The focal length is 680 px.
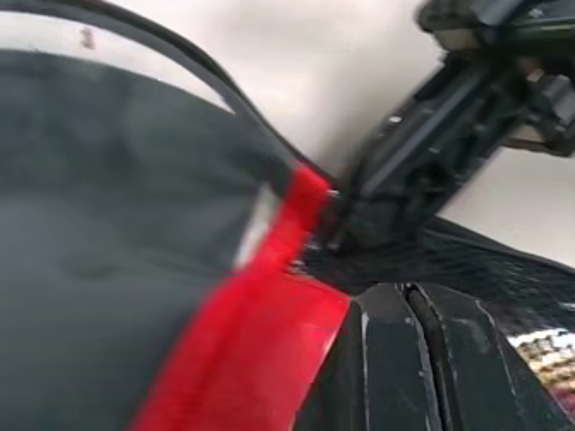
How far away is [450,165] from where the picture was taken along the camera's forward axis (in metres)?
0.20

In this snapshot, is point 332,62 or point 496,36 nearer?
point 496,36

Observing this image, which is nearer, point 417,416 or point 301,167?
point 417,416

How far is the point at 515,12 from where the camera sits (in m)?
0.18

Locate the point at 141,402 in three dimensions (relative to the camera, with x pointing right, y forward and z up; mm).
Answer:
(-39, 187, -51)

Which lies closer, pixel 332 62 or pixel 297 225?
pixel 297 225

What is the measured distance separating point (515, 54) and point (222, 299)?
0.358 feet

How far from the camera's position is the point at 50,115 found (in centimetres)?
23.7

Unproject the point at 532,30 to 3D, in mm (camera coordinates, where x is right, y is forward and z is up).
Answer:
(65, 175, 49)

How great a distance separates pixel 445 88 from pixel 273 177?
0.215ft

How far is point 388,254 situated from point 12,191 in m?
0.12

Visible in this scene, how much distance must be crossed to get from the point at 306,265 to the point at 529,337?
70mm

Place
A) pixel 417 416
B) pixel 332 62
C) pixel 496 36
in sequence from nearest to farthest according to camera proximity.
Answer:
pixel 417 416, pixel 496 36, pixel 332 62

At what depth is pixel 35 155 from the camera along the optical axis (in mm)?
230

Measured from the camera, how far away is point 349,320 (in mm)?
82

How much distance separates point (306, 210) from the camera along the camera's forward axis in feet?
0.72

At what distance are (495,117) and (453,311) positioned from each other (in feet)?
0.42

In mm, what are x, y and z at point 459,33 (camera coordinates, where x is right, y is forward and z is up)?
(48, 189, 51)

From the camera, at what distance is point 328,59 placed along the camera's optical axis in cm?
31.2

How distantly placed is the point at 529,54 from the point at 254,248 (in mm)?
100

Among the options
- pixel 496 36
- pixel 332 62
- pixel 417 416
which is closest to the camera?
pixel 417 416

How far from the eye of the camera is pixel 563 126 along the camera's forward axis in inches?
7.58

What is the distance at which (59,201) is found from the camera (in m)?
0.23
